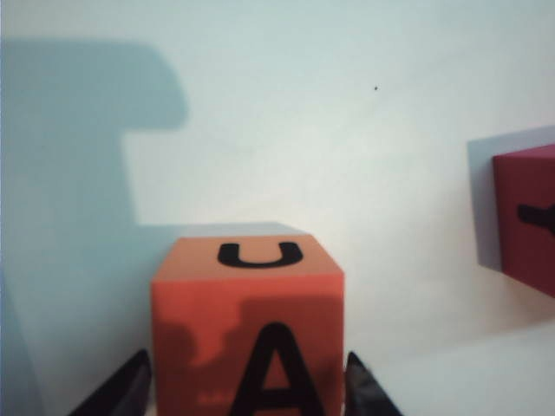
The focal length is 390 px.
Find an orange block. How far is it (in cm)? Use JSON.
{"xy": [247, 308], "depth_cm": 11.1}
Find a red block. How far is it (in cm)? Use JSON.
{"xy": [525, 173], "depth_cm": 14.5}
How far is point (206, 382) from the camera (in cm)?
10.5
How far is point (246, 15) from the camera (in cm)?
14.4
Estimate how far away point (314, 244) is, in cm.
14.5
